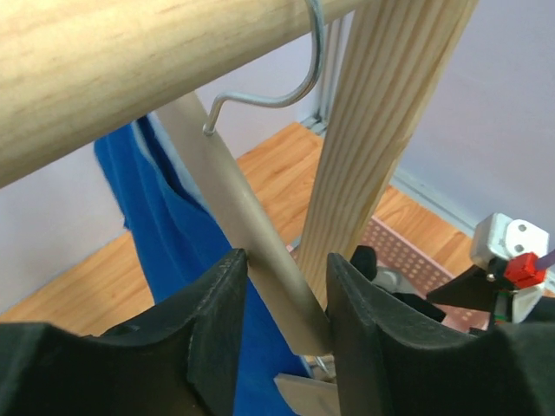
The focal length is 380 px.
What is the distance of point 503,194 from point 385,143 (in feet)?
2.12

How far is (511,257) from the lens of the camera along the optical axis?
0.26 m

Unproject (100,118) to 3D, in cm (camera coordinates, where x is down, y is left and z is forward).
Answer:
(-1.6, 3.2, 6.8)

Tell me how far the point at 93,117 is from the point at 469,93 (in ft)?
2.36

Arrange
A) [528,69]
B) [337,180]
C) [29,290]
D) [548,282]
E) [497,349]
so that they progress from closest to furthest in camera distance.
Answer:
[497,349], [337,180], [528,69], [29,290], [548,282]

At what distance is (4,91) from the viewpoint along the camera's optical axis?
0.184 feet

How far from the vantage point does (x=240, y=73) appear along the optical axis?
0.69 meters

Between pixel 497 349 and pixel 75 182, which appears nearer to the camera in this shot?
pixel 497 349

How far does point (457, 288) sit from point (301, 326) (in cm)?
30.1

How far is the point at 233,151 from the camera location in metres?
0.81

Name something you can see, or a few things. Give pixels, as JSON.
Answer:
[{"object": "flat silver metal hanger", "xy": [240, 209]}]

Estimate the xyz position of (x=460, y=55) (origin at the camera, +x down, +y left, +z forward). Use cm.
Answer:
(-26.0, -31.1, 62.7)

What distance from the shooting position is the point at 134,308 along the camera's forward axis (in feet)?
2.02

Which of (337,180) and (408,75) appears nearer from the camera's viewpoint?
(408,75)

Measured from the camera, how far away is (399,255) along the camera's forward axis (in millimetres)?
630

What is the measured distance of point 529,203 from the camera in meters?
0.69

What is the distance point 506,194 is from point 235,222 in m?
0.73

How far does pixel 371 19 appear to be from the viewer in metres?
0.17
